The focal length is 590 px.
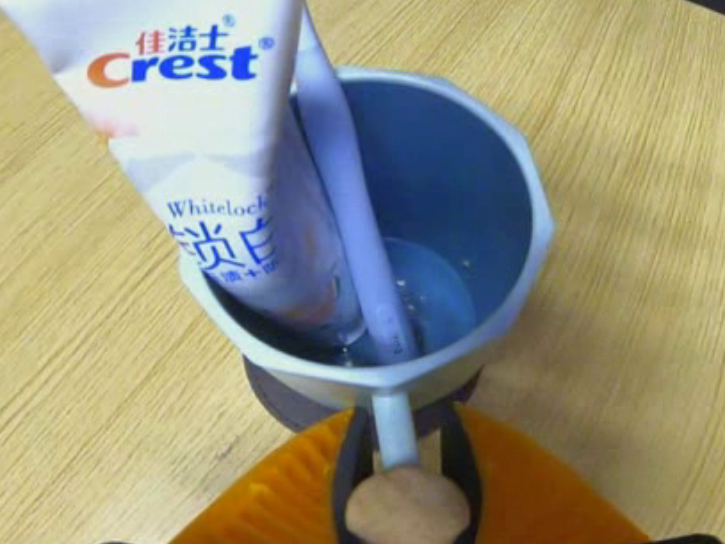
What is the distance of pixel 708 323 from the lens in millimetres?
239

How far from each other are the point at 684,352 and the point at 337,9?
321mm

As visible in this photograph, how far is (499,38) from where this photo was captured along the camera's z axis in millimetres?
335

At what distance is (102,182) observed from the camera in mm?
290

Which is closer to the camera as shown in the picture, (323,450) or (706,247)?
(323,450)

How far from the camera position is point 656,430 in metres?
0.218

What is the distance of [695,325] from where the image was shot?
239 millimetres

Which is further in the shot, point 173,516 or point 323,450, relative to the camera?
point 173,516

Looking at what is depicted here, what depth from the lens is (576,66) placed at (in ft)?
1.053

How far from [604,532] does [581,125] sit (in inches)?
10.70

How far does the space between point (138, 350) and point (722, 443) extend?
0.869 feet

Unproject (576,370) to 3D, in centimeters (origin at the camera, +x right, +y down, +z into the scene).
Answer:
(9.1, 5.2, 23.6)

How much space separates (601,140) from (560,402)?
0.548 feet

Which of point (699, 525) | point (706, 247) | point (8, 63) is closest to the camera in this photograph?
point (699, 525)

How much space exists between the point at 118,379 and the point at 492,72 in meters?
0.282

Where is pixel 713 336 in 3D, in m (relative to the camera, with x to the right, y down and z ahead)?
(0.164, 0.042, 0.236)

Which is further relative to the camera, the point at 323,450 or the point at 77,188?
the point at 77,188

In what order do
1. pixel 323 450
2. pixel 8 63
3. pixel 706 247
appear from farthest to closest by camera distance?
pixel 8 63 > pixel 706 247 > pixel 323 450

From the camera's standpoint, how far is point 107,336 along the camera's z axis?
0.249 metres

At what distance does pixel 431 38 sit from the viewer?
33.6 centimetres

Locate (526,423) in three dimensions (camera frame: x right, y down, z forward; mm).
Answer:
(66, 74, 227)

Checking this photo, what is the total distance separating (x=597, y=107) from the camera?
30.4 centimetres
